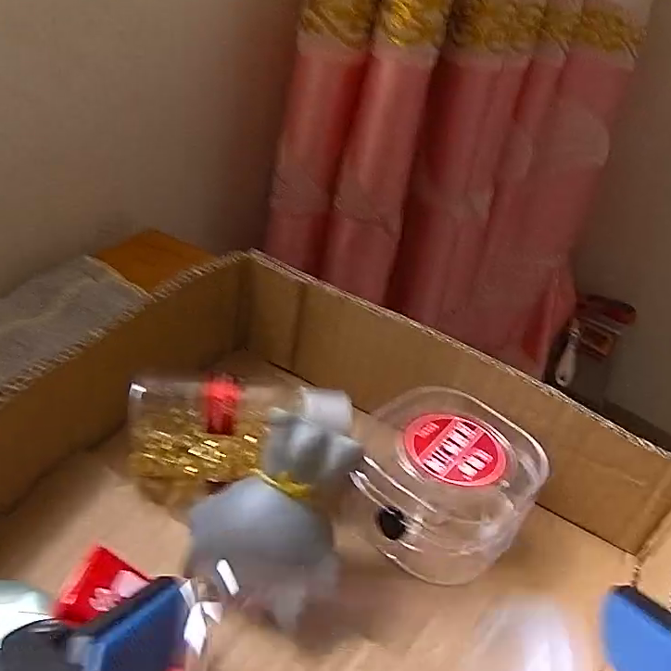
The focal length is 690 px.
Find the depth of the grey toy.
About 0.236 m.

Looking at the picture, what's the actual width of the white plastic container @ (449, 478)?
My estimate is 0.072 m.

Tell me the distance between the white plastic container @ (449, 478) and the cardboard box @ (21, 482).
My estimate is 0.179 m.

